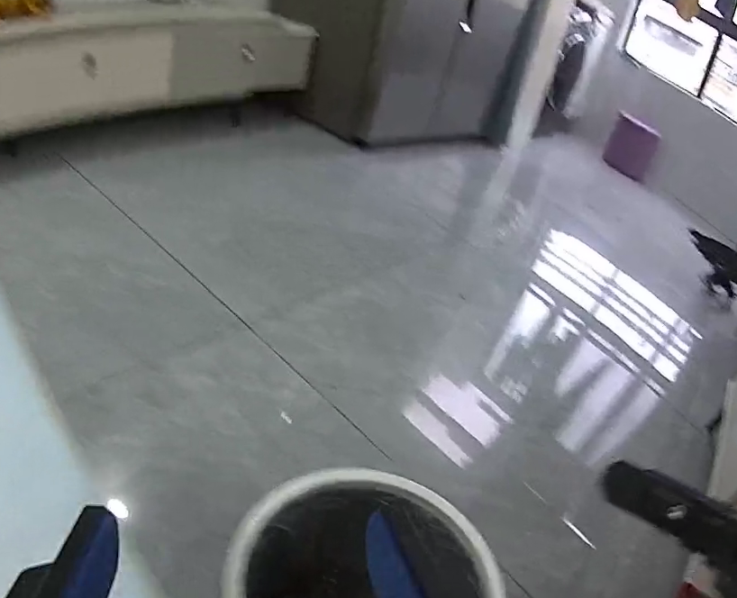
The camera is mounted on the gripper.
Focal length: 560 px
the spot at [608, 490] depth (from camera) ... 20.7 cm
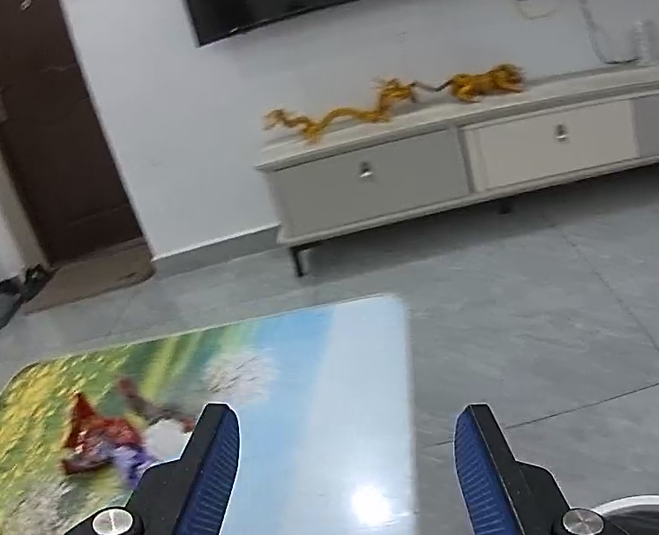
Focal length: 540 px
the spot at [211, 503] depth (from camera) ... 8.9 cm
